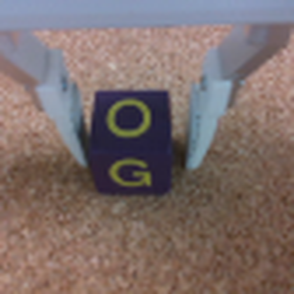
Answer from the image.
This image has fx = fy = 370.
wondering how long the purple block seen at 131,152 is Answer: 49mm
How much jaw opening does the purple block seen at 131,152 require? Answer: 34mm
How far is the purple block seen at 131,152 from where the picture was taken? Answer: 160mm
